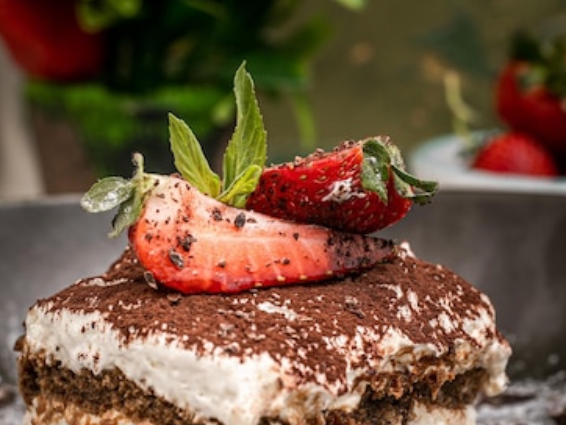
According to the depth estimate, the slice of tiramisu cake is 11 in from the camera.
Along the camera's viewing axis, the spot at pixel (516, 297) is 15 in out.
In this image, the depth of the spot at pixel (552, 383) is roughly 15 in.
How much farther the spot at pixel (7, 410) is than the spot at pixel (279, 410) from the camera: 3 in.
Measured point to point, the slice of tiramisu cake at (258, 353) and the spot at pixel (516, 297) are 5 in apart.
